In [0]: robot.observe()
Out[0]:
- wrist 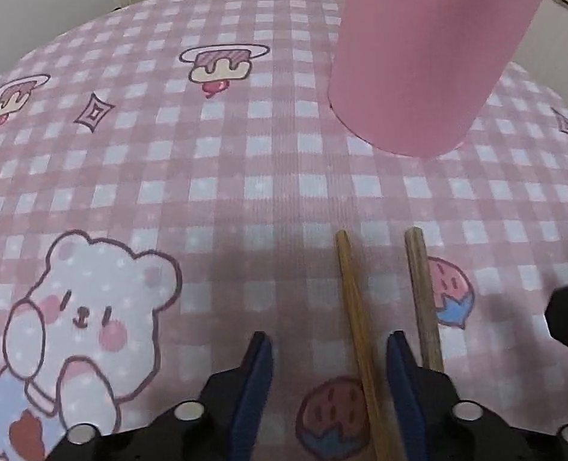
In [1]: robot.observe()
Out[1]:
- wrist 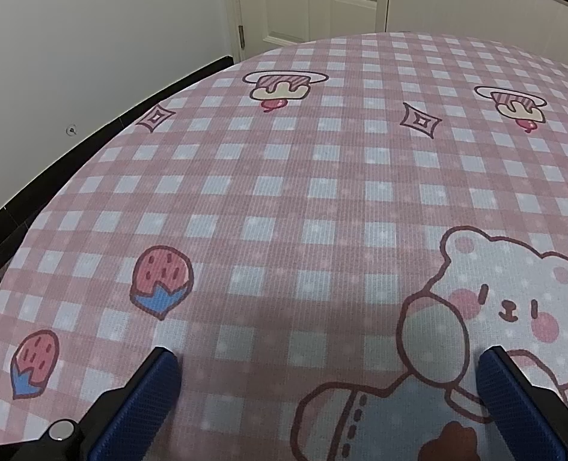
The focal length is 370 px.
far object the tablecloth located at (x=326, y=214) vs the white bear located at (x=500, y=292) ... The tablecloth
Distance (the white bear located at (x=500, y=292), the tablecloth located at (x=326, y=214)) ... 74 mm
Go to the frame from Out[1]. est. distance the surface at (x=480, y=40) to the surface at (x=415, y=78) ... 121 mm
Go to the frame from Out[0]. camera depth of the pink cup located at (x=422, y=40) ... 116 mm
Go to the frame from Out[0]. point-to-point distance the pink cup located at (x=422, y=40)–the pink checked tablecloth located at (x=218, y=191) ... 101 mm
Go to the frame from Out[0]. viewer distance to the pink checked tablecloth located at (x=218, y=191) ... 157 mm
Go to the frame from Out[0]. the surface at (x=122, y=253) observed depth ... 142 mm
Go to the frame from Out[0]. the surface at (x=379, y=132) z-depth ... 165 mm
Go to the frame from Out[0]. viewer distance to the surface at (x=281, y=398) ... 117 mm
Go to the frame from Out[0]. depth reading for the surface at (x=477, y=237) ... 149 mm
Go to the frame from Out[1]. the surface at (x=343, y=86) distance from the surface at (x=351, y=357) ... 165 mm
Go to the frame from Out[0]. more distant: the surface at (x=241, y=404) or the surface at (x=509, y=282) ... The surface at (x=509, y=282)
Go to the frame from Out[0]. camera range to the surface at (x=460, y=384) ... 118 mm
